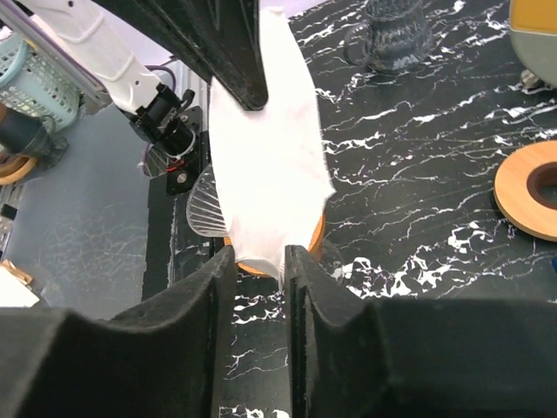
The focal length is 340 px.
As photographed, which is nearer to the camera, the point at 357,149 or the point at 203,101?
the point at 357,149

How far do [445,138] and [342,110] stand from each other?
165 mm

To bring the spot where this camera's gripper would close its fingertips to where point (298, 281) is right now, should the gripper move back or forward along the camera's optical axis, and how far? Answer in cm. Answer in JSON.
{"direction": "back", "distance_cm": 5.0}

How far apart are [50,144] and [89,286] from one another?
16.00 inches

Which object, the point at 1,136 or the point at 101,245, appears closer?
the point at 101,245

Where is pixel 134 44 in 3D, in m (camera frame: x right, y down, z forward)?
(-0.335, -0.387, 0.786)

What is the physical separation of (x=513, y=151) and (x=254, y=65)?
1.313ft

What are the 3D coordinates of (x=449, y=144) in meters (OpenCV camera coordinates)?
(0.227, -0.091, 0.453)

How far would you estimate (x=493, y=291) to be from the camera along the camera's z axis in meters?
0.357

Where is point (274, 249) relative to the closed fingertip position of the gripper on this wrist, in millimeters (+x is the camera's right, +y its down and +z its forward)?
(6, 0, 4)

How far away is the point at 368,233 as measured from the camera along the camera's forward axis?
43.7 cm

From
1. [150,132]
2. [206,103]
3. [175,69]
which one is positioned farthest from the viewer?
[175,69]

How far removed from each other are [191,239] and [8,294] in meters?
0.376

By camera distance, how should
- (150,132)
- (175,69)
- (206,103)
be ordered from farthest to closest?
(175,69)
(206,103)
(150,132)

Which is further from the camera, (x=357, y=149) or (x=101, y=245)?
(x=101, y=245)

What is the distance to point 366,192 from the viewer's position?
1.529 ft

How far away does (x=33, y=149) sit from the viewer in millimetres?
744

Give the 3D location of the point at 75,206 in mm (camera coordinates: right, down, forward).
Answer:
(-419, -11, 698)

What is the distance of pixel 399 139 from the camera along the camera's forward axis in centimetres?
48.5

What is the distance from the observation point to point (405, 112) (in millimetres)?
503

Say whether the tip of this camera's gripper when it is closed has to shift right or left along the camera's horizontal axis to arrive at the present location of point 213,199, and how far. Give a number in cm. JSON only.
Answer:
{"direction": "left", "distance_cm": 5.4}

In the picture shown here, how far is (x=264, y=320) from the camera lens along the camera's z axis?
1.426ft

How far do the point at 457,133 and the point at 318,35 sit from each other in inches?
13.87

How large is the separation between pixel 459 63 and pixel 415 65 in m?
0.062

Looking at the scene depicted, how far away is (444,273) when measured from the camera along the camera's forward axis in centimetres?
38.3

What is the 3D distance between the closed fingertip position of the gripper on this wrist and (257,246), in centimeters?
0.3

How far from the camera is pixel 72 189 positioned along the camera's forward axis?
2.390ft
